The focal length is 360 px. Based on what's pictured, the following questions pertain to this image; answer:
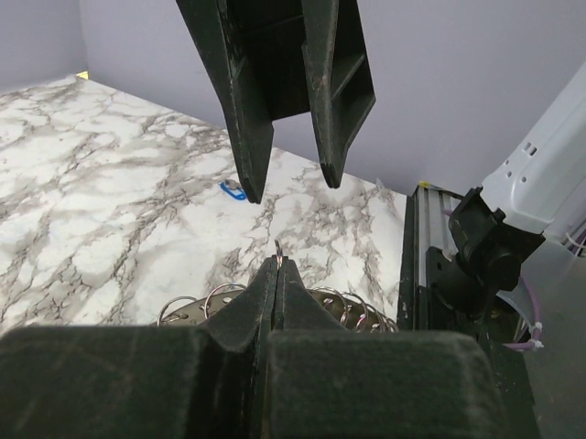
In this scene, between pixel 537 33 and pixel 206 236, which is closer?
pixel 206 236

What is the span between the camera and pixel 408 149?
2.231 ft

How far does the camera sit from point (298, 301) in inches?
3.86

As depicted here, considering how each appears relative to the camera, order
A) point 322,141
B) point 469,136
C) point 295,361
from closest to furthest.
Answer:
point 295,361, point 322,141, point 469,136

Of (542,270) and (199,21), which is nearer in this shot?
(199,21)

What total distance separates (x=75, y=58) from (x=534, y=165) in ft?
2.767

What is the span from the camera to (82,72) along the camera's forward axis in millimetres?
768

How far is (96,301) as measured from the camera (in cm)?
34.2

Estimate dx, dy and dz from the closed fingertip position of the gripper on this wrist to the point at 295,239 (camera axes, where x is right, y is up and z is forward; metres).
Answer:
(0.006, -0.002, 0.340)

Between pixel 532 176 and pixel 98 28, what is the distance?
0.810 metres

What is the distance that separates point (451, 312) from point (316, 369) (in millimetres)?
460

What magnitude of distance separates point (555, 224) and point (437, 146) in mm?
266

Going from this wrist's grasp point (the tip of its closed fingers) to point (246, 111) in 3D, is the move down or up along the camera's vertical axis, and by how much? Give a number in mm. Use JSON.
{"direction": "up", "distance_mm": 69}

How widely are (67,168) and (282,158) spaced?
34.2 cm

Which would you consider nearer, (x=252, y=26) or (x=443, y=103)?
(x=252, y=26)

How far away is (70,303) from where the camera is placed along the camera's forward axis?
1.095ft

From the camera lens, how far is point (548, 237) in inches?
26.26

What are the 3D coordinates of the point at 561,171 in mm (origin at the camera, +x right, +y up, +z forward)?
(240, 47, 320)

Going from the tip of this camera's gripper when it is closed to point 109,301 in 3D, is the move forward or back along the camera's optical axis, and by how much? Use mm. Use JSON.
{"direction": "forward", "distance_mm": 197}

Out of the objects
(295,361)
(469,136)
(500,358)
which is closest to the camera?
(295,361)

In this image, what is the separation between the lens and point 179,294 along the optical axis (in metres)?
0.373

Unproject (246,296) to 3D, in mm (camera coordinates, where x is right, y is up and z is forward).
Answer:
(-14, -21, 101)

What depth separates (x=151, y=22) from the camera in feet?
2.227

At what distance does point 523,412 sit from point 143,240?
0.447 meters

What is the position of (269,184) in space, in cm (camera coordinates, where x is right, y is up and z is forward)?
(-4.2, 6.4, 58.3)

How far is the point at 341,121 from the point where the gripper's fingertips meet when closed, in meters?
0.074

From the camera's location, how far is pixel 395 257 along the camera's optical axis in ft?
1.683
